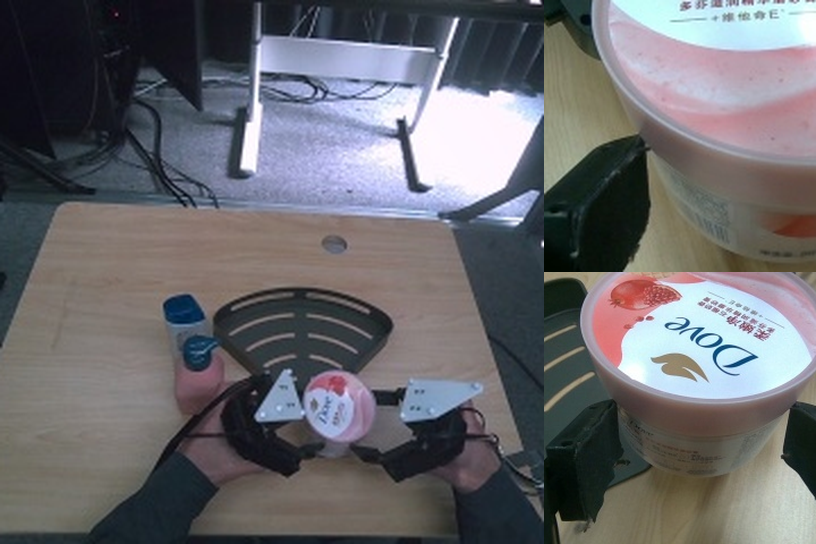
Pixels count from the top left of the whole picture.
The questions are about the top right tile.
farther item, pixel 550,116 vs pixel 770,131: pixel 550,116
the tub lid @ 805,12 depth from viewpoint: 7.7 centimetres
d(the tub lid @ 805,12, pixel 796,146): 3.0 centimetres
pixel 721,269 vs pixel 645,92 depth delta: 9.4 centimetres
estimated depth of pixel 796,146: 6.5 centimetres
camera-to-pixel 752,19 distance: 7.9 centimetres
